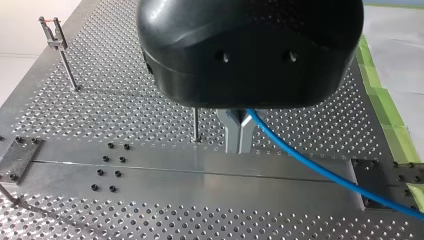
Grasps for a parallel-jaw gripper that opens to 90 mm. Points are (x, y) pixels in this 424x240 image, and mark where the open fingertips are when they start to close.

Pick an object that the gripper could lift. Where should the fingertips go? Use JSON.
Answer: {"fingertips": [[41, 39], [62, 24]]}

